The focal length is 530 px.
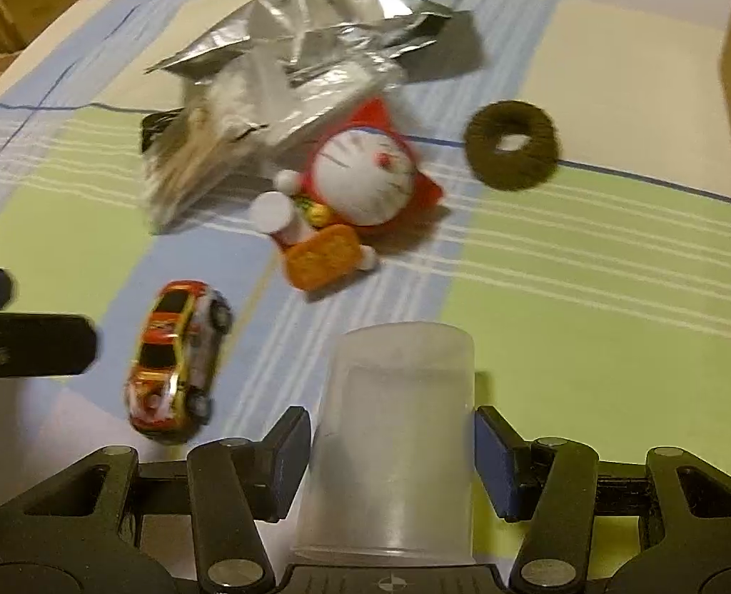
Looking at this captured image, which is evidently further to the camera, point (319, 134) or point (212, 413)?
point (319, 134)

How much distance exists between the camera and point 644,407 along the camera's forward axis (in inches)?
6.59

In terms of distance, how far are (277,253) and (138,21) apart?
1.056 ft

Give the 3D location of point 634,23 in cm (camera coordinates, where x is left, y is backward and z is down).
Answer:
(-17.6, -28.9, -18.2)

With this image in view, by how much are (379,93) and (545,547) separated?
195 millimetres

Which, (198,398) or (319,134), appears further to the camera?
(319,134)

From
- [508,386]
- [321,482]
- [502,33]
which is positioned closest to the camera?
[321,482]

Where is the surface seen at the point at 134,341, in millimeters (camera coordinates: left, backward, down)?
(101, -218, 19)

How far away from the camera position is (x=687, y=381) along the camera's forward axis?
16.9 centimetres

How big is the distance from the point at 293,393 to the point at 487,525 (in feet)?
0.28

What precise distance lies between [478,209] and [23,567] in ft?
0.69

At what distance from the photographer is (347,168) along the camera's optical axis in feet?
0.64

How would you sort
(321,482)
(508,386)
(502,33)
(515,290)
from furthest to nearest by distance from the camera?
1. (502,33)
2. (515,290)
3. (508,386)
4. (321,482)

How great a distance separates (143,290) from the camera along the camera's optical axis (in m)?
0.23

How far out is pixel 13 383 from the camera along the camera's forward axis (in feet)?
0.71

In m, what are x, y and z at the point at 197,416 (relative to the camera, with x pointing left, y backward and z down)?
(0.063, -0.191, 0.045)

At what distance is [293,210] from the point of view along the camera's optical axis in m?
0.20

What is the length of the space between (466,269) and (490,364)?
43mm

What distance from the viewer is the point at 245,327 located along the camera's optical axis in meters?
0.21

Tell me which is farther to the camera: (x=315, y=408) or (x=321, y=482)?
(x=315, y=408)

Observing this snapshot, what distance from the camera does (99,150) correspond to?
0.988 feet

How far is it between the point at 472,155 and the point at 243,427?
0.15 metres

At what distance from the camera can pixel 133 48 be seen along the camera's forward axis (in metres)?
0.37
